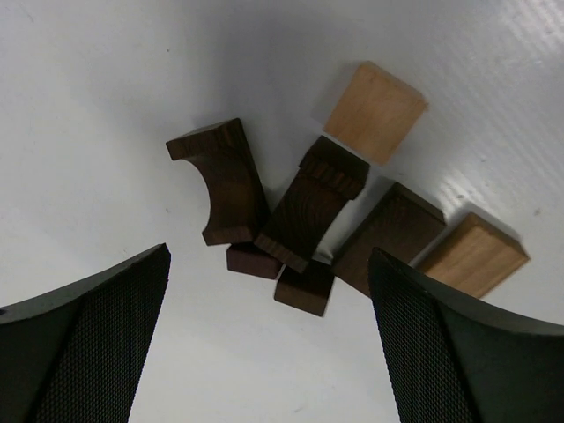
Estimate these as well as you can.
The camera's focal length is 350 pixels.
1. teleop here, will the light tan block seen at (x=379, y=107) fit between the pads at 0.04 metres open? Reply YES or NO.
YES
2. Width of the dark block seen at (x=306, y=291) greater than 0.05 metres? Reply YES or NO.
NO
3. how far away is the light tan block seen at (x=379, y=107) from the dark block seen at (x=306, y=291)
0.101 metres
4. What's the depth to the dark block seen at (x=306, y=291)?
0.186 metres
